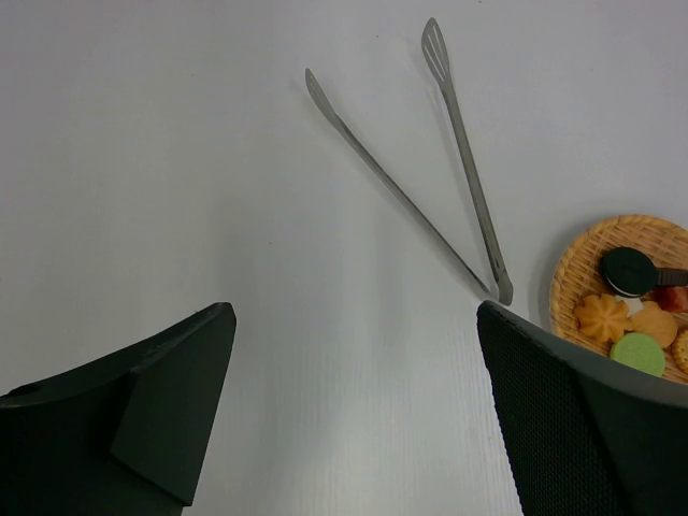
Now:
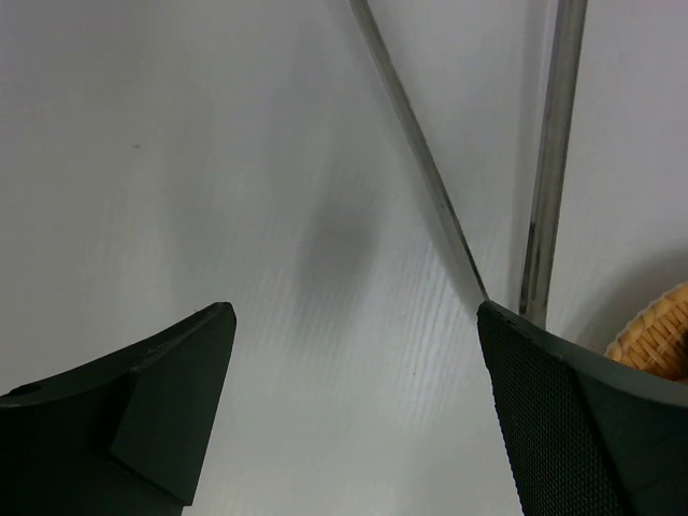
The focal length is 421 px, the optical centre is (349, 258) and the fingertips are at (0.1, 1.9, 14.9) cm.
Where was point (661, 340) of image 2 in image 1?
[583, 274]
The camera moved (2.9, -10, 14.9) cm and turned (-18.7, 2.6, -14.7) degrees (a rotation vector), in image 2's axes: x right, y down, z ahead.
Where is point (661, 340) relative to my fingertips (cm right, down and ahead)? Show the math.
Same point in image 1: (583, 274)
Lens distortion: small
Corrected for the turn = (583, 274) rotated by (18.7, -2.6, 14.7) degrees = (569, 194)
Disparity in y = 194 − 340 = -146 px
Pixels from centre = 194 − 258 = -64 px
Depth = (focal length × move down − pixels from centre × move ahead) / disparity = (421 × (-10) − (-64) × 14.9) / (-146) = (-4210 − (-953.6)) / (-146) = -3256.4 / (-146) = 22.3 cm
Right of the camera ≈ 16.8 cm
Down from the camera ≈ 4.4 cm
Offset = (right, down, depth) − fingertips = (16.8, 4.4, 22.3) − (0.1, 1.9, 14.9) = (16.7, 2.5, 7.4) cm
Would the fingertips close on that exact spot? no
